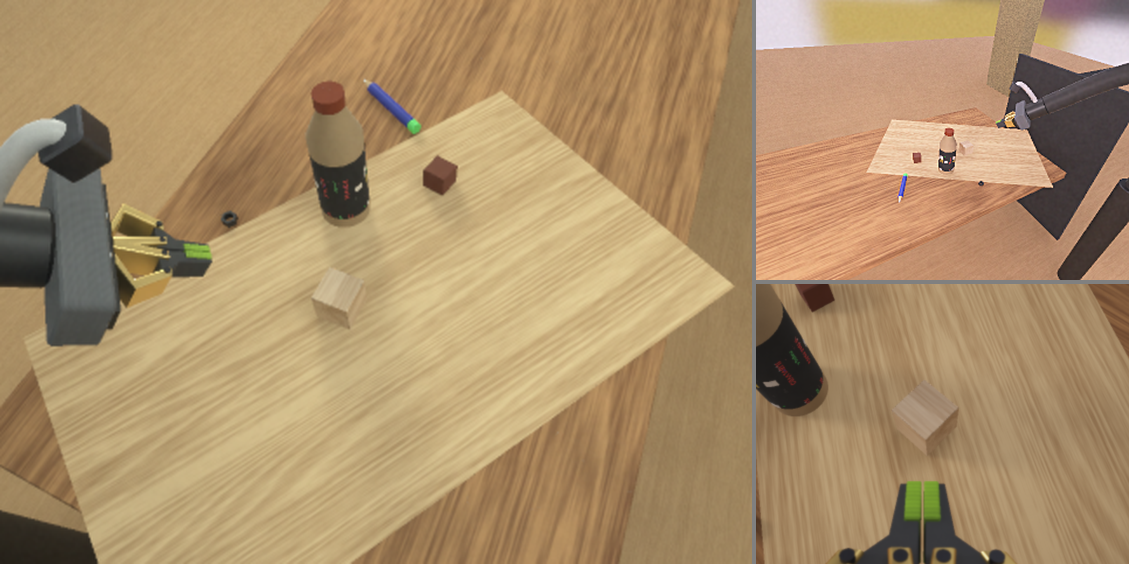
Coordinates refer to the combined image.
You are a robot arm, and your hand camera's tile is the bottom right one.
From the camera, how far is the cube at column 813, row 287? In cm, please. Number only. 33.0
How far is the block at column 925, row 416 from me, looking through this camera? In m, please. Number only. 0.259
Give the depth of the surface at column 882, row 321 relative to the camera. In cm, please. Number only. 34.7
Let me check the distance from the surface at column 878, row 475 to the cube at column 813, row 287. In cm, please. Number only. 20.2
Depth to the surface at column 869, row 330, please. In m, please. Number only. 0.342
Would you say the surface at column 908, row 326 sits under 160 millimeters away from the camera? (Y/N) N.
